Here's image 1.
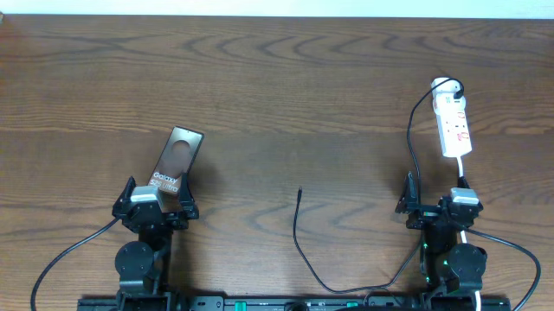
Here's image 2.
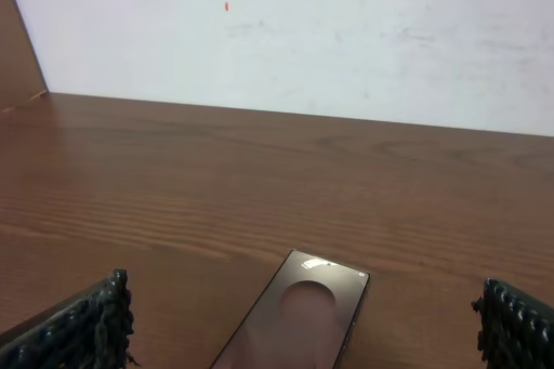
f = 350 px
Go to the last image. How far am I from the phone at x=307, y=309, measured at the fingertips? about 19.3 cm
